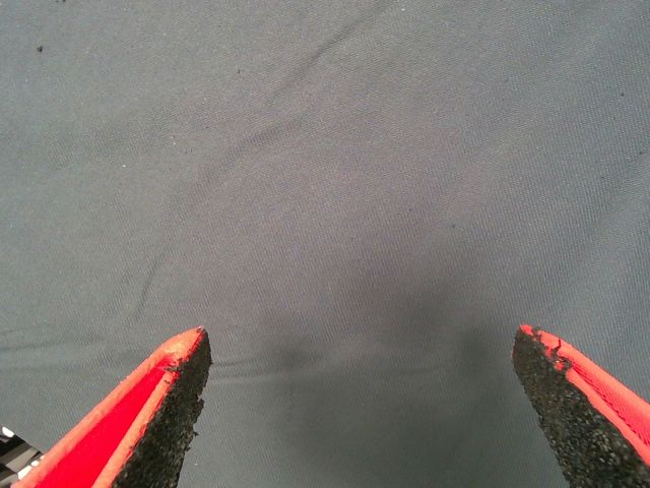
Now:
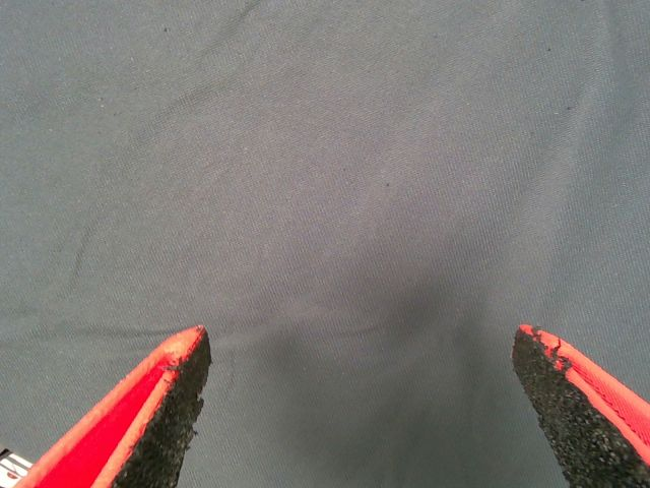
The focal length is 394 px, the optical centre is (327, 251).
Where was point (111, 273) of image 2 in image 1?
[175, 305]
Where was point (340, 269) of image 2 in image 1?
[402, 308]
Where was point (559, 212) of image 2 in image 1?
[627, 258]
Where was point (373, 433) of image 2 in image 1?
[428, 471]
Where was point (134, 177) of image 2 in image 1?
[202, 213]
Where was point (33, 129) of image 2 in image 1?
[107, 165]
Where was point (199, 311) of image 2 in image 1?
[260, 345]
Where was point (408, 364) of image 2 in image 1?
[467, 404]
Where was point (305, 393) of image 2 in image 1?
[362, 429]
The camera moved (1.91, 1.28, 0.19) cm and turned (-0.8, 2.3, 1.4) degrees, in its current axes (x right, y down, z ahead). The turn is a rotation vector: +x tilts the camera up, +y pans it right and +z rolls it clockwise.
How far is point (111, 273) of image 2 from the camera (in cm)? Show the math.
In image 1: (175, 305)
Lens distortion: small
Corrected for the turn = (175, 305) rotated by (0.8, -2.3, -1.4) degrees = (158, 304)
Parallax in x = 158 - 111 = 47 px
Pixels from centre = 158 - 327 = -169 px
Depth = (focal length * move right - pixels from centre * move ahead) / parallax = (394 * 1.91 - (-169) * 0.19) / 47 = (752.54 - (-32.11)) / 47 = 784.65 / 47 = 16.7 cm
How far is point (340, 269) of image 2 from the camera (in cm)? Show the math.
In image 1: (402, 308)
Lens distortion: small
Corrected for the turn = (402, 308) rotated by (0.8, -2.3, -1.4) degrees = (387, 300)
Parallax in x = 387 - 340 = 47 px
Pixels from centre = 387 - 327 = 60 px
Depth = (focal length * move right - pixels from centre * move ahead) / parallax = (394 * 1.91 - 60 * 0.19) / 47 = (752.54 - 11.4) / 47 = 741.14 / 47 = 15.8 cm
